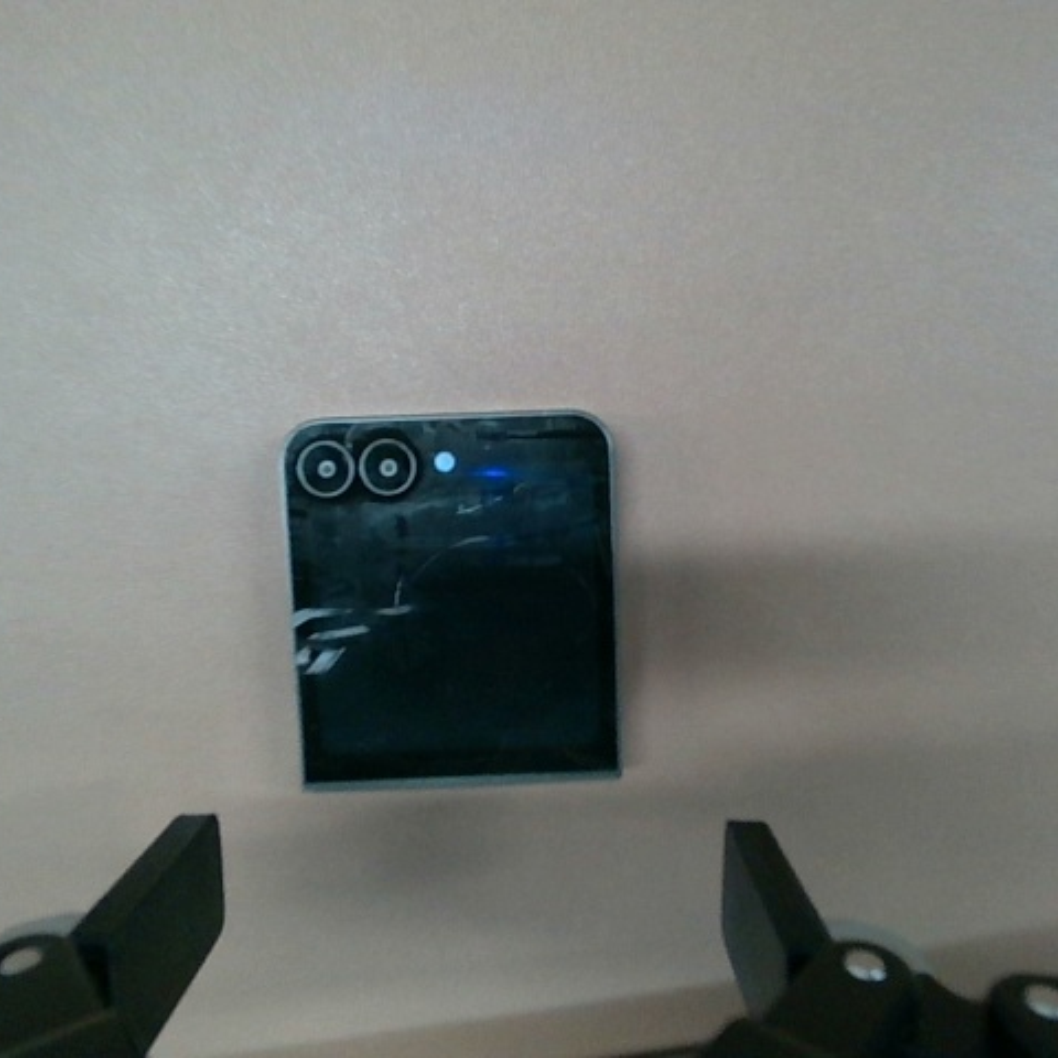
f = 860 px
<question>What distance separates the phone from the camera?
1. 94 millimetres
2. 67 millimetres
3. 134 millimetres
4. 190 millimetres</question>
<answer>4</answer>
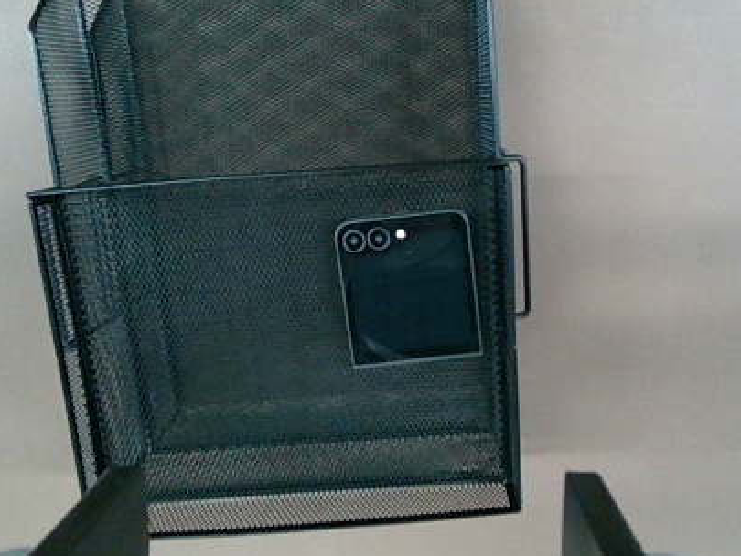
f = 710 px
<question>What distance separates the phone located at (407, 264) from the camera?
1. 581 millimetres
2. 379 millimetres</question>
<answer>2</answer>
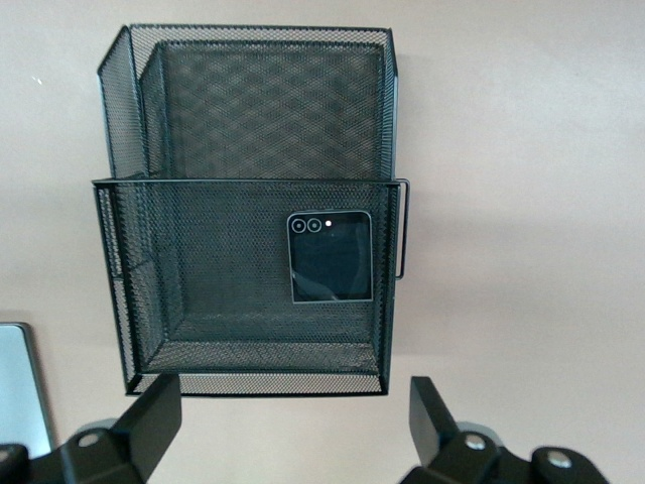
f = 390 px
<question>What distance separates the phone located at (330, 241) from the camera?
1. 334 millimetres
2. 677 millimetres</question>
<answer>1</answer>
